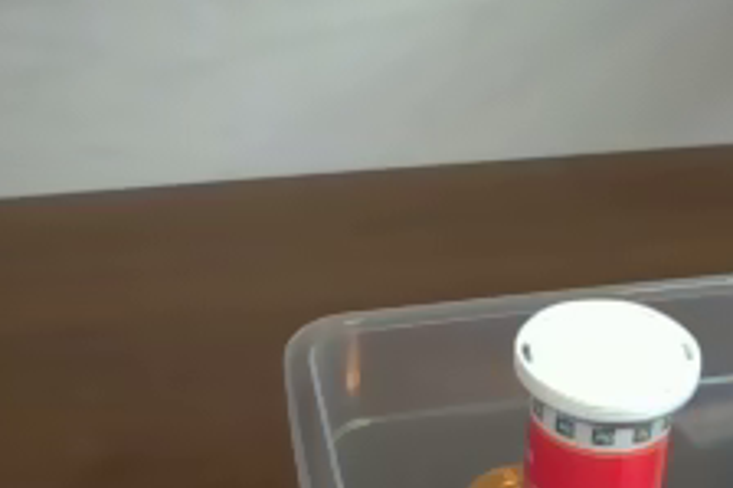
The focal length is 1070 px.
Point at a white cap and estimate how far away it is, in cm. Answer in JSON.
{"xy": [607, 358], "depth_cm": 20.2}
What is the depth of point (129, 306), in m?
0.51
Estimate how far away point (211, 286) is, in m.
0.53
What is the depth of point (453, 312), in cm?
29.7
